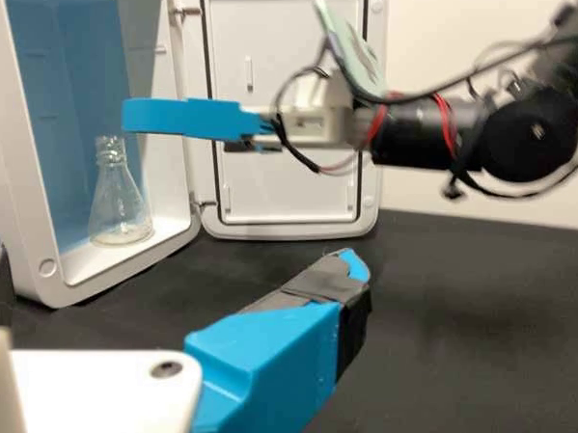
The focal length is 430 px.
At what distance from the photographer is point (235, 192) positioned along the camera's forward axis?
0.638 m

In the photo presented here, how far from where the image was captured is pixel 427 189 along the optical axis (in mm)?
734

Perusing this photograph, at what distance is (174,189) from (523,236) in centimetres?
52.0

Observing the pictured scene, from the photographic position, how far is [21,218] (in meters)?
0.420

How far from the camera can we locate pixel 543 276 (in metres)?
0.526

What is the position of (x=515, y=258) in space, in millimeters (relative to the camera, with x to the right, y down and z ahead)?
(298, 56, 574)

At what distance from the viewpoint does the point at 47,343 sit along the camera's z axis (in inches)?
16.19

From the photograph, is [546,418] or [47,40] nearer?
[546,418]

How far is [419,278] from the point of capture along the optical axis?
0.526 meters

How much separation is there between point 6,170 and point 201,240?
0.292 metres

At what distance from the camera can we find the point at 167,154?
24.71 inches

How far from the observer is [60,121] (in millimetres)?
668

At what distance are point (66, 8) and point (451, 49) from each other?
566 mm

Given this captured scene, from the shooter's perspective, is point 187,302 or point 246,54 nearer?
point 187,302

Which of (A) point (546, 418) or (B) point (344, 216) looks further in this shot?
(B) point (344, 216)

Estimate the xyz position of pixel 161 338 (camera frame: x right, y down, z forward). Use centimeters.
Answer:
(-12.3, 11.8, 41.7)

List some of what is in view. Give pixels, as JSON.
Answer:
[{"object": "flask", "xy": [117, 192]}]

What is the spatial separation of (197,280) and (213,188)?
0.520ft
